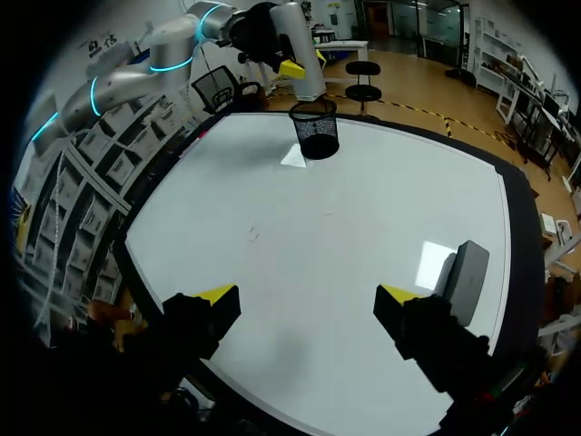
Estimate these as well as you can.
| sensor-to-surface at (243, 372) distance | 19.3 centimetres. |
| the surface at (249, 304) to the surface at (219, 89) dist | 211.1 centimetres. |
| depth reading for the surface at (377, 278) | 23.3 centimetres. |
